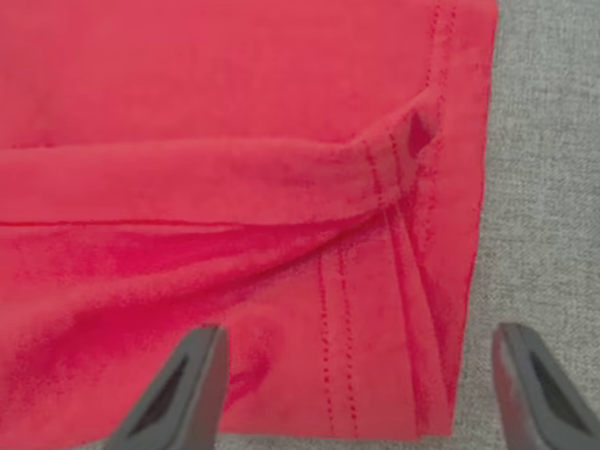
Query: Tell which is farther away: point (468, 323) or point (585, 93).
Result: point (585, 93)
Query: Tell which is farther away: point (497, 224) or point (57, 40).
Result: point (57, 40)
Query: Check: point (577, 23) nearer than 30 cm to camera? Answer yes or no.
Result: Yes.
Query: What distance separates point (452, 107) from the camera, in cm? Digits only.
Result: 17.5
Query: Depth estimate for point (156, 89), please. Measure in cm. Digits only.
Result: 19.5
Query: If I drew a straight line from point (156, 89) to point (577, 23), how long would it be, in cm? Digits only.
Result: 12.1
Query: Estimate the true distance between point (468, 323) and point (497, 224). Measure in cm. Digits only.
Result: 2.7
